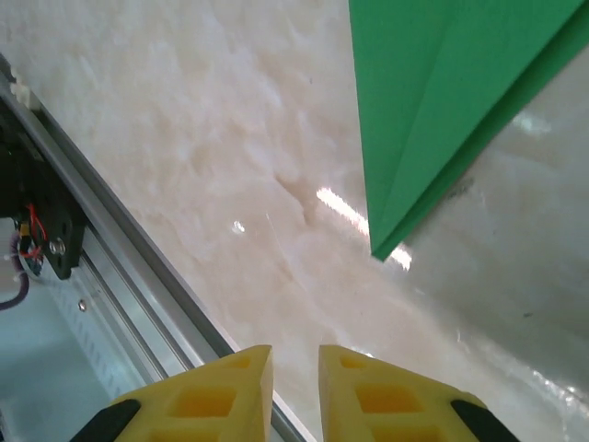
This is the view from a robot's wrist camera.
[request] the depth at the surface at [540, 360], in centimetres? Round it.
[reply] 10 cm
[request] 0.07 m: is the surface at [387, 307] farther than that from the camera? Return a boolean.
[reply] true
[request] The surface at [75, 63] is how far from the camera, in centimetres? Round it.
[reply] 24 cm
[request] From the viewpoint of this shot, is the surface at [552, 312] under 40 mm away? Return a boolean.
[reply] false
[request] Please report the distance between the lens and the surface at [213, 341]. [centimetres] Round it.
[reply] 20 cm
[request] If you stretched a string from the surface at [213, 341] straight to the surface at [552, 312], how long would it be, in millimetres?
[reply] 163 mm
